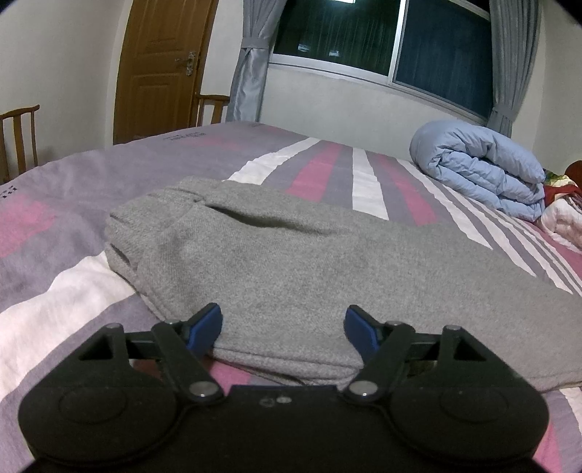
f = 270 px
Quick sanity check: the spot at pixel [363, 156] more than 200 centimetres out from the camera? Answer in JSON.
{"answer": false}

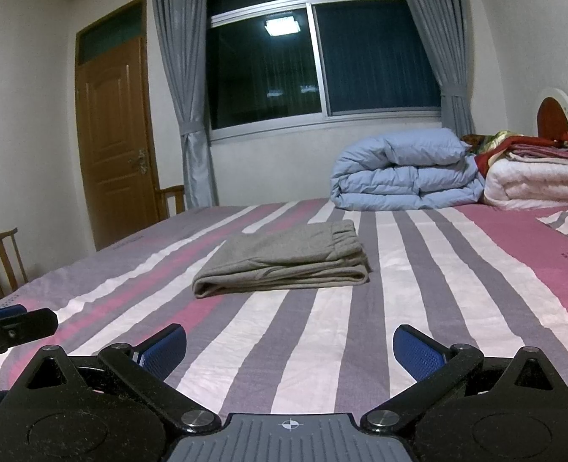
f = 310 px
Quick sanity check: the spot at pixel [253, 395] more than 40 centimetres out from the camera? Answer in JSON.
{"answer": false}

